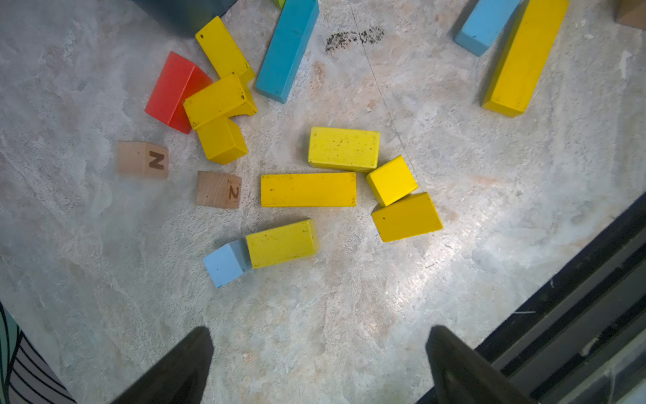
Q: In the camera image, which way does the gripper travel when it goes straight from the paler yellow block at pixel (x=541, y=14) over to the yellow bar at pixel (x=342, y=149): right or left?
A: left
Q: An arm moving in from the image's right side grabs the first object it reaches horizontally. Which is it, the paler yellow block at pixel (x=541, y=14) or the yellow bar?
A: the paler yellow block
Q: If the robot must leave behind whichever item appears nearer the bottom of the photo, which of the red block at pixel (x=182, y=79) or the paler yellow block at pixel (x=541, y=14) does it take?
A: the paler yellow block
